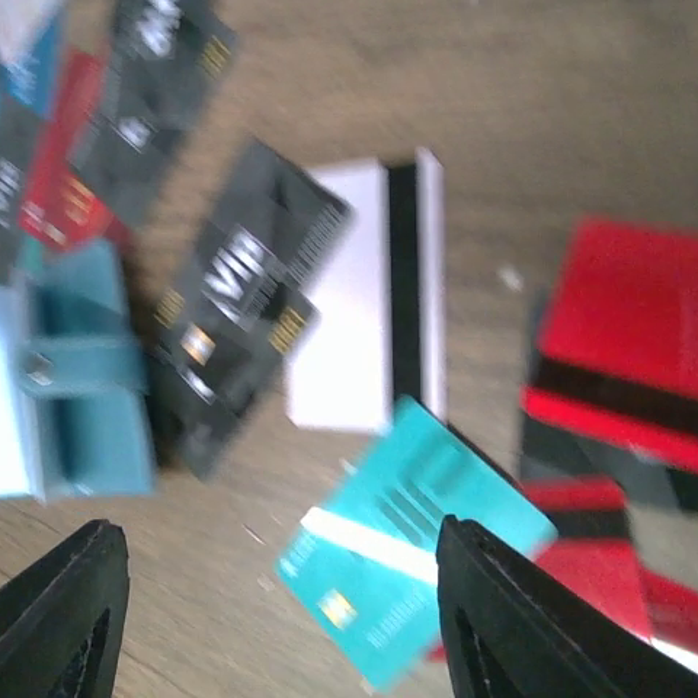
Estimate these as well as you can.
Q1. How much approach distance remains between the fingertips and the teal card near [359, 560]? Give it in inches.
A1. approximately 3 in

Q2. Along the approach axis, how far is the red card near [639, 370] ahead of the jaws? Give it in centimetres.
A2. approximately 6 cm

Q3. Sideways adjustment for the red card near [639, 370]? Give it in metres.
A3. 0.09 m to the right

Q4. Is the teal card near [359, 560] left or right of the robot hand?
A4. right

